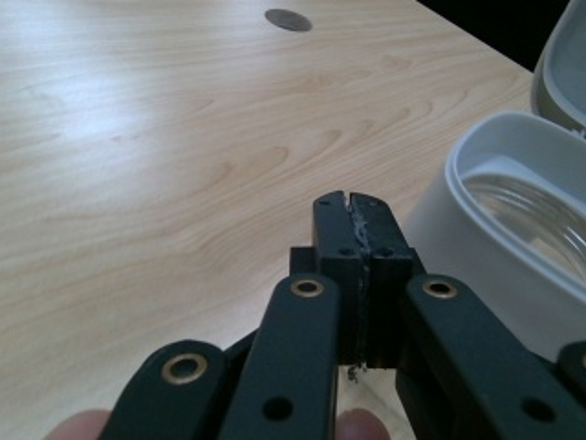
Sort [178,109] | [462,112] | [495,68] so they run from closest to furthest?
[178,109] < [462,112] < [495,68]

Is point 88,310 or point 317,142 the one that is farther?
point 317,142

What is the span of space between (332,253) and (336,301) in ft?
0.047

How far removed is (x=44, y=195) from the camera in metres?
0.194

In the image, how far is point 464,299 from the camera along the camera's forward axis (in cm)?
7.1

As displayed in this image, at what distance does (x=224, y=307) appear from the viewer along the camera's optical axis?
0.176 meters

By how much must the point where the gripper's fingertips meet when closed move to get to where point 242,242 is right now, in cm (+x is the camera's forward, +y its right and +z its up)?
(8.8, -3.9, -0.4)

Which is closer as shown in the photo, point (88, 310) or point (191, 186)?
point (88, 310)

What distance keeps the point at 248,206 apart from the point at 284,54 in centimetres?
19.0

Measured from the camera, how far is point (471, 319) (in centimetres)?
6.5

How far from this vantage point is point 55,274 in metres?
0.169

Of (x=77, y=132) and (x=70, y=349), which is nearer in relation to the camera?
(x=70, y=349)

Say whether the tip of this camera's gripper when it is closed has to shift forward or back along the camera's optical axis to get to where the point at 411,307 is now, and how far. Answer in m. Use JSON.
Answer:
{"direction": "back", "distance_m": 0.041}

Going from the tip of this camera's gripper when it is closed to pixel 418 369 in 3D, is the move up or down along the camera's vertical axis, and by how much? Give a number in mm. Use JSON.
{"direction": "down", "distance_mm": 21}

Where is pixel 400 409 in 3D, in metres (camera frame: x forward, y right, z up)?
(0.163, 0.045, -0.079)

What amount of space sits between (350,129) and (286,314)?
0.244 meters

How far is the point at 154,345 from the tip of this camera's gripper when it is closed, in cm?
9.2

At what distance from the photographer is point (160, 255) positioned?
0.610 feet

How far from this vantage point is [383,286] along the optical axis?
8.3 cm

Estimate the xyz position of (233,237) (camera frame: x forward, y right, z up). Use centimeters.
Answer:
(20.2, -3.0, -0.9)

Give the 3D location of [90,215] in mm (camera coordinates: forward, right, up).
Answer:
(192, -96, 2)

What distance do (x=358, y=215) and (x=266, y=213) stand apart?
0.120 m

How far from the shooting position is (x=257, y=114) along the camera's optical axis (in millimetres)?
278

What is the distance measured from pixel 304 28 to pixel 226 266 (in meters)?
0.301

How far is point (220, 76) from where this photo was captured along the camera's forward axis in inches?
11.83

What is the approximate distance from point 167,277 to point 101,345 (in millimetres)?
38

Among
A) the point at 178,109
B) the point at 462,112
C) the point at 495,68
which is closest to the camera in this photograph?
the point at 178,109
